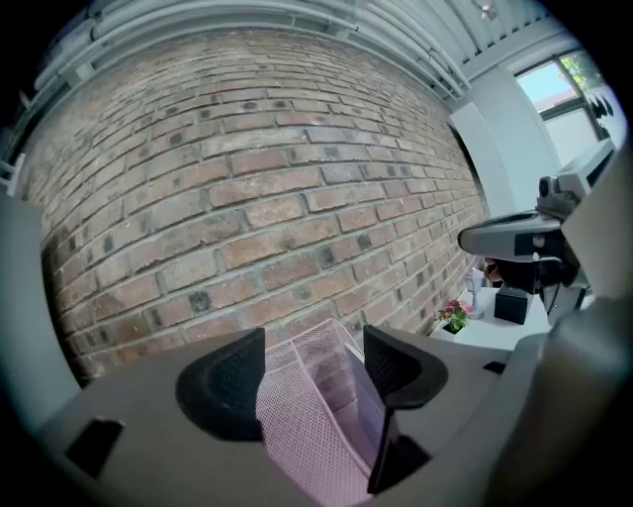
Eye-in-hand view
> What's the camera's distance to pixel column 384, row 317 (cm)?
Around 35.7 cm.
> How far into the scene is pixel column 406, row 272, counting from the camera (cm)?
Around 39.5 cm.
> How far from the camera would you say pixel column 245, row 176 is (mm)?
Around 258 mm.
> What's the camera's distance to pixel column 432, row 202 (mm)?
Around 480 mm.
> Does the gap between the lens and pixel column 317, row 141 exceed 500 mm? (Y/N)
N.
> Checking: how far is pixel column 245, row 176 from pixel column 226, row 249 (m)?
Around 0.145 m.
